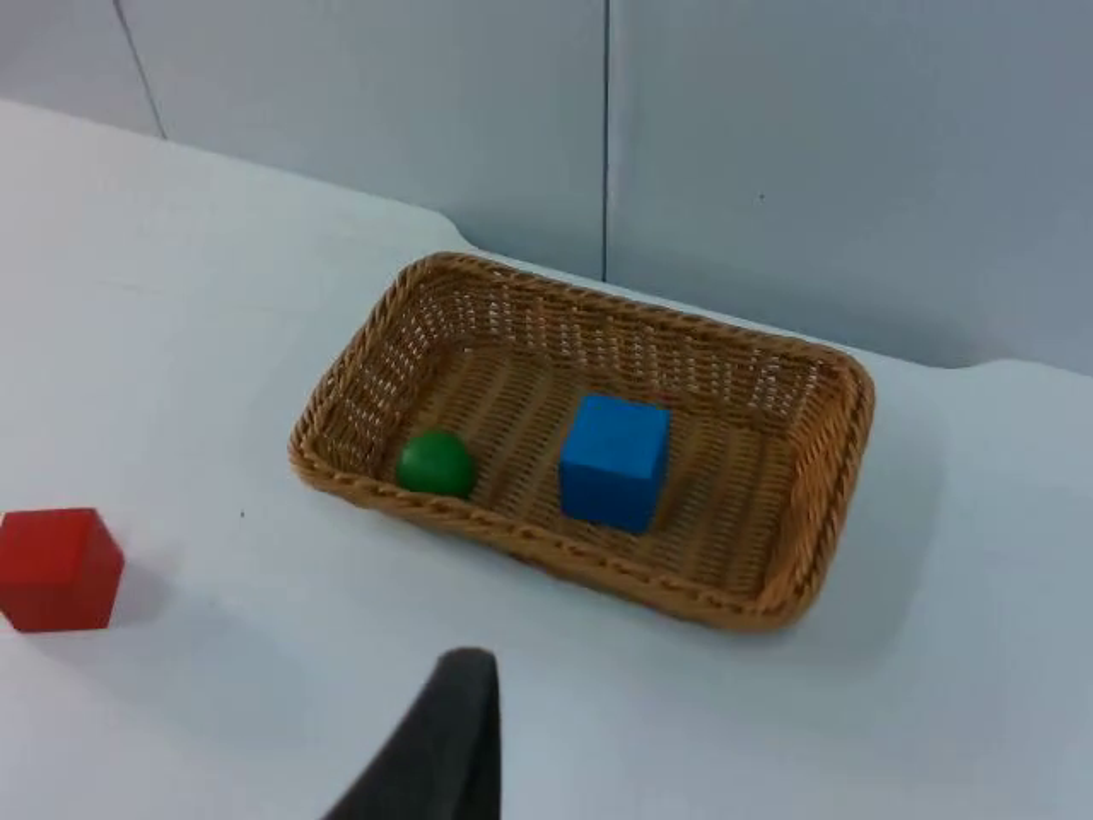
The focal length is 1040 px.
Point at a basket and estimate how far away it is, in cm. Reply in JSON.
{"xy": [475, 349], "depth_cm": 67.5}
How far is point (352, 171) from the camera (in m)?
0.815
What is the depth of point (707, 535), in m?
0.574
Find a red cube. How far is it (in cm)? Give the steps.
Position in the image: (62, 562)
Endpoints: (62, 509), (62, 629)
Apparent size = 629 − 509 = 120 px
True size ≈ 6.4 cm
Depth = focal length × true size / apparent size = 1040 × 6.4 / 120 = 55.5 cm
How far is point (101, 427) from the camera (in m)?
0.668
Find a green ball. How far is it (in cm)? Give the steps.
Position in the image: (434, 460)
Endpoints: (400, 457), (474, 467)
Apparent size = √((474 − 400)² + (467 − 457)²) = 75 px
True size ≈ 4.1 cm
Depth = focal length × true size / apparent size = 1040 × 4.1 / 75 = 56.9 cm
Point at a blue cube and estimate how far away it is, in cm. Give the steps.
Position in the image: (612, 468)
Endpoints: (598, 524), (629, 401)
Apparent size = √((629 − 598)² + (524 − 401)²) = 127 px
True size ≈ 7.0 cm
Depth = focal length × true size / apparent size = 1040 × 7.0 / 127 = 57.3 cm
